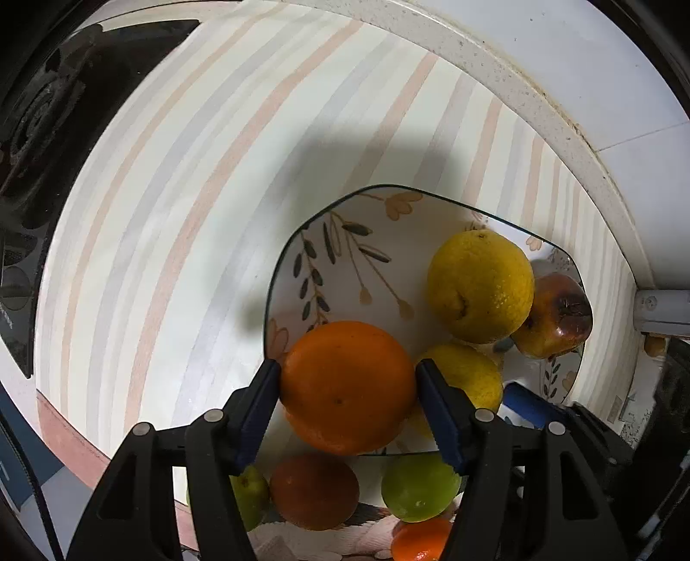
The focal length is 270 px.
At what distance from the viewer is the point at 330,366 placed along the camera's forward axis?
0.335 ft

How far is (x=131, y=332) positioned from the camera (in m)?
0.14

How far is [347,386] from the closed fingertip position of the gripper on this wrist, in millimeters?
31

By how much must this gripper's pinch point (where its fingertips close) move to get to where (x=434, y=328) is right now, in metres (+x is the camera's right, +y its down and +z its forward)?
(0.057, -0.012, 0.036)

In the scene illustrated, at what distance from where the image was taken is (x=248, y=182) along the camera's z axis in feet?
0.49

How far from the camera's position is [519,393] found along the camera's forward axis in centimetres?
14.8

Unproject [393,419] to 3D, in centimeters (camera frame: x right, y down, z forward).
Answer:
(2.0, 5.3, 10.2)

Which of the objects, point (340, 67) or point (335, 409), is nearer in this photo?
point (335, 409)

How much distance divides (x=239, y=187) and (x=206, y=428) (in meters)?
0.14

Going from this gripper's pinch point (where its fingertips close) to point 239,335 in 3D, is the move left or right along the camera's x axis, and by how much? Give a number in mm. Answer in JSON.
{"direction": "left", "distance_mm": 66}

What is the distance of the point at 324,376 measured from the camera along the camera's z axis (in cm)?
10.1

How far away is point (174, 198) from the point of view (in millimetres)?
139

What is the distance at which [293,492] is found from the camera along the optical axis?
0.12 metres

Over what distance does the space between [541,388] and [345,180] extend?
24.3cm

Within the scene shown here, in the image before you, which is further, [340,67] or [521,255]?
[340,67]

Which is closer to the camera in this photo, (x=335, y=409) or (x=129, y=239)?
(x=335, y=409)

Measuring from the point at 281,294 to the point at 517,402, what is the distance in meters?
0.17

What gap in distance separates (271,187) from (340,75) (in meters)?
0.11

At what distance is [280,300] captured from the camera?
13.0 cm

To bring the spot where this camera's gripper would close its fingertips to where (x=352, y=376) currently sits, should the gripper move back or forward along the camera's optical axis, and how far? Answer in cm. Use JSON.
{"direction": "back", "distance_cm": 2.9}

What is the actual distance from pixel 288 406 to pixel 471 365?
0.09m

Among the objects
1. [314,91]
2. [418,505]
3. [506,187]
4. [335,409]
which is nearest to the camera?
[335,409]

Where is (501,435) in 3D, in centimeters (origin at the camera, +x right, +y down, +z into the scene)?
(4.7, 4.3, 6.3)

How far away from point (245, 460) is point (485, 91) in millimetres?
330

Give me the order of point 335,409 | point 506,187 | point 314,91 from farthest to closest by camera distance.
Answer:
point 506,187 > point 314,91 > point 335,409

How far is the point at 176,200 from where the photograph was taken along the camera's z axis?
14.0cm

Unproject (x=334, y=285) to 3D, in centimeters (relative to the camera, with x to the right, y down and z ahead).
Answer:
(-0.7, -0.5, 15.0)
